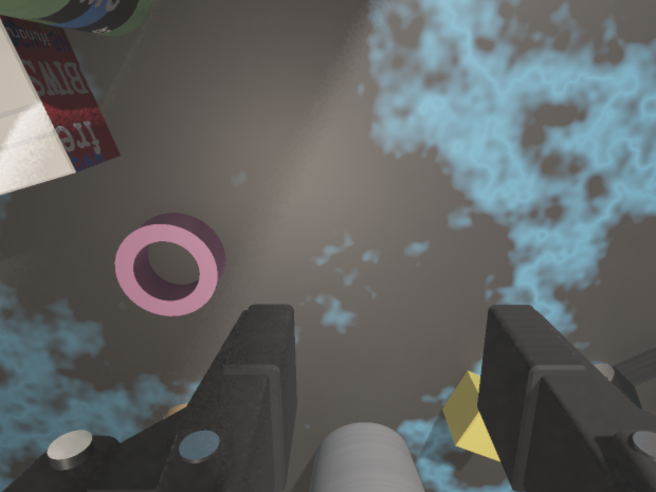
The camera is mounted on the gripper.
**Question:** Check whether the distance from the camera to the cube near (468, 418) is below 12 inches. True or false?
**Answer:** True

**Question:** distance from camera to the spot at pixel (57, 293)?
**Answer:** Maybe 24.5 centimeters.

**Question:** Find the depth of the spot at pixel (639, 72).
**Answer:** Estimated at 20.5 centimeters.

